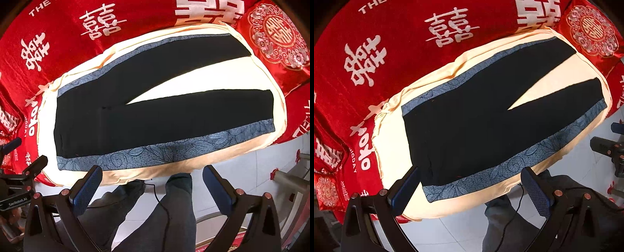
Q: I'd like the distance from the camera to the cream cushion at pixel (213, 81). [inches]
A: 11.2 in.
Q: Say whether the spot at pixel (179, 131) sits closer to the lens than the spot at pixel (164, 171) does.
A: Yes.
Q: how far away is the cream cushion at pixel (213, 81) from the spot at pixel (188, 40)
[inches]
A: 7.2 in.
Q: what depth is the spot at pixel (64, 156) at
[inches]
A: 13.5 in.
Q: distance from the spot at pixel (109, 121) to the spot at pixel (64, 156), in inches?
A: 9.2 in.
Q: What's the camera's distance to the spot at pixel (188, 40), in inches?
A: 12.2 in.
